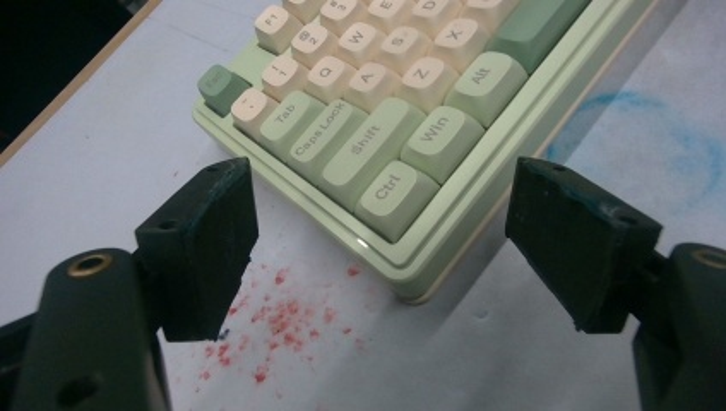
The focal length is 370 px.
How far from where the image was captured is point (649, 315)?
0.071m

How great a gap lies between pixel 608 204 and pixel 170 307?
9.5cm

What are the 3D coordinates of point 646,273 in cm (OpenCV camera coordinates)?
(5.7, 1.4, 7.4)

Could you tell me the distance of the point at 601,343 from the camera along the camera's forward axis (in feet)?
0.455

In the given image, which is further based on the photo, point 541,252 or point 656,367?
point 541,252

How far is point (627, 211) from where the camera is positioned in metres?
0.077

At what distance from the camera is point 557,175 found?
0.095 m

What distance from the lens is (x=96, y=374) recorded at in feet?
0.162

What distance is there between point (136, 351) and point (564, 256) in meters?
0.089

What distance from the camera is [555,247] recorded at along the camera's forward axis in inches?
3.60

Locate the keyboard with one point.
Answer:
(368,136)

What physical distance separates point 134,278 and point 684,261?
0.334 ft

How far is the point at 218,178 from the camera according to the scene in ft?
0.308

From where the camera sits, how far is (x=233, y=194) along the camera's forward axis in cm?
9.5

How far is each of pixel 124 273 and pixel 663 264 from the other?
10.5 centimetres

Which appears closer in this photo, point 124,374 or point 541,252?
point 124,374

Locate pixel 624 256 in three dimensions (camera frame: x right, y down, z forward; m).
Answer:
(0.052, 0.010, 0.074)
